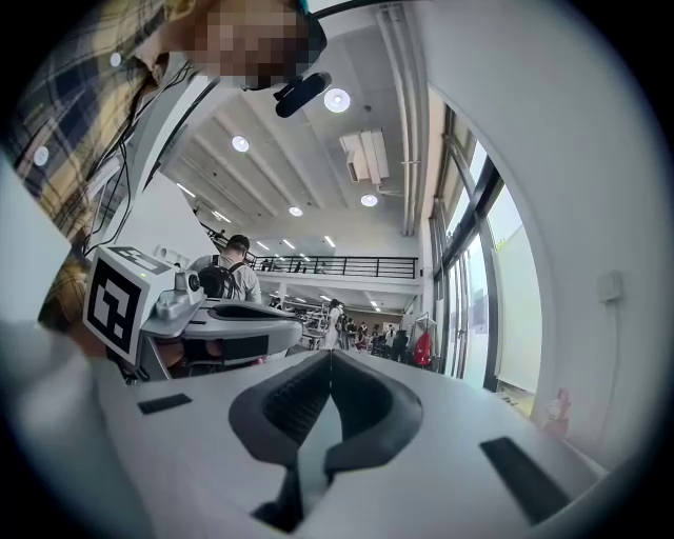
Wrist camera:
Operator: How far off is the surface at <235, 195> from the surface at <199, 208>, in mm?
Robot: ~1864 mm.
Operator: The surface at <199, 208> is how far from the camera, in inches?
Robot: ~208.7 in.
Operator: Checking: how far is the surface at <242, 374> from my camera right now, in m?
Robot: ~0.065 m.
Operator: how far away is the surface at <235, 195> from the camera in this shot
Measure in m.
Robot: ~5.299 m.
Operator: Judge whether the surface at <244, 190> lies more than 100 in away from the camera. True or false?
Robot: True.
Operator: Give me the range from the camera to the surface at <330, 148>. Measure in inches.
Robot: ~141.0 in.
